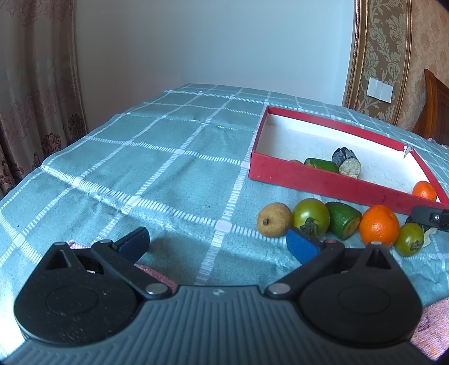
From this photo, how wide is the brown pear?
0.029 m
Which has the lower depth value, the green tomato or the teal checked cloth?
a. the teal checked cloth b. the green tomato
b. the green tomato
